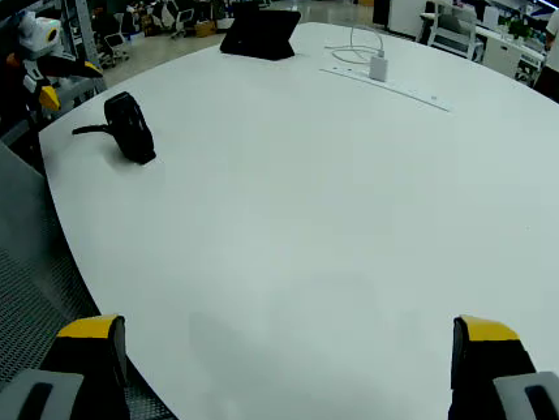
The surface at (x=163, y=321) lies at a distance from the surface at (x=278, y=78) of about 19.4 in.
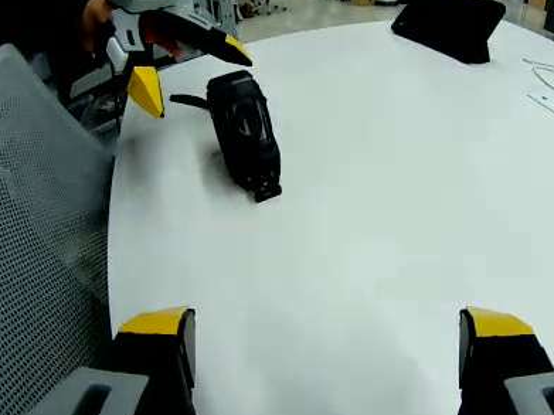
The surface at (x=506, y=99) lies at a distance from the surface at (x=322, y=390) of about 16.7 in.
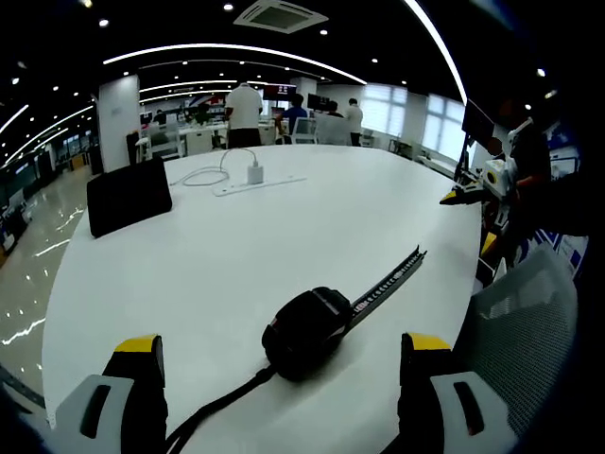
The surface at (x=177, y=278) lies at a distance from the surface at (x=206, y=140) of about 124.0 in.
